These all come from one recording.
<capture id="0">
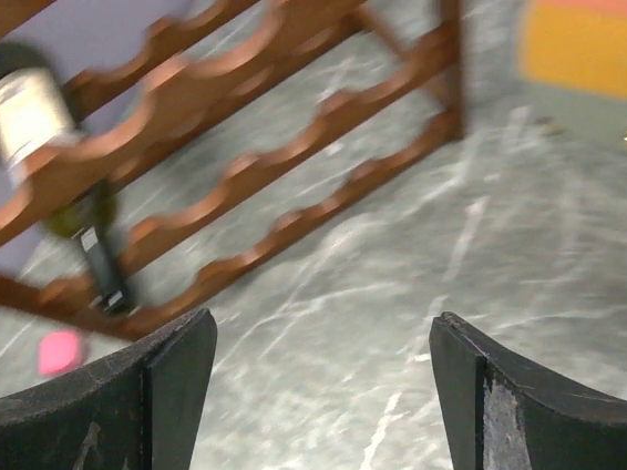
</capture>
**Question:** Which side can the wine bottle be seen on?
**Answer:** Left.

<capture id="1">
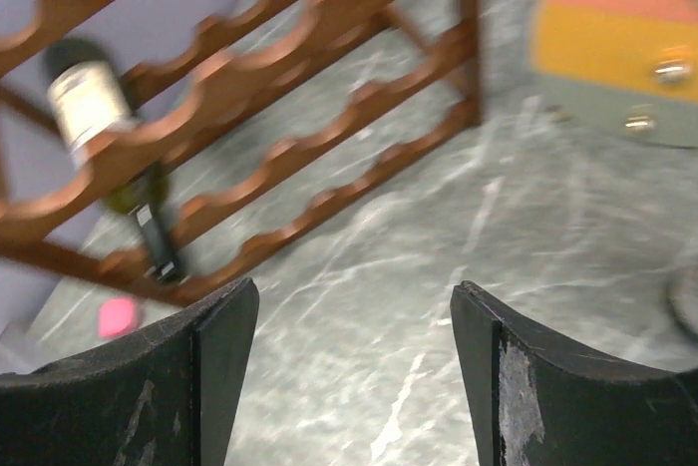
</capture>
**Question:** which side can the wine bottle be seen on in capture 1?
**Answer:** Left.

